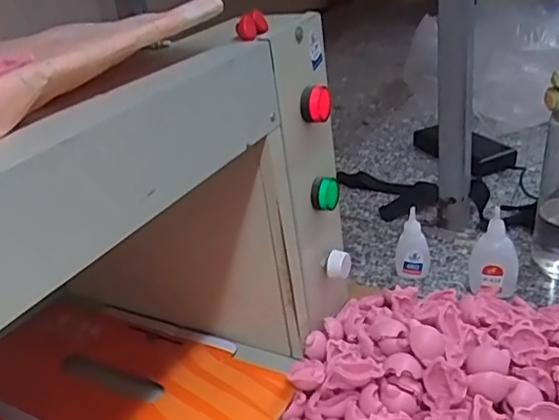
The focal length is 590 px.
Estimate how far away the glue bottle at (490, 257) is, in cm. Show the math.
Endpoints: (497, 206), (484, 287)
True span ≈ 7.9 cm
Apparent span = √((497 − 484)² + (287 − 206)²) = 82 px
Distance = focal length × true span ÷ apparent span = 590 × 7.9 ÷ 82 = 56.8 cm
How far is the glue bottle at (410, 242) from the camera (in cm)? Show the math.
Endpoints: (412, 205), (412, 278)
True span ≈ 7.5 cm
Apparent span = 278 − 205 = 73 px
Distance = focal length × true span ÷ apparent span = 590 × 7.5 ÷ 73 = 60.6 cm
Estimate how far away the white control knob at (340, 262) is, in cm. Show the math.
Endpoints: (338, 249), (338, 278)
True span ≈ 2.5 cm
Apparent span = 278 − 249 = 29 px
Distance = focal length × true span ÷ apparent span = 590 × 2.5 ÷ 29 = 50.9 cm
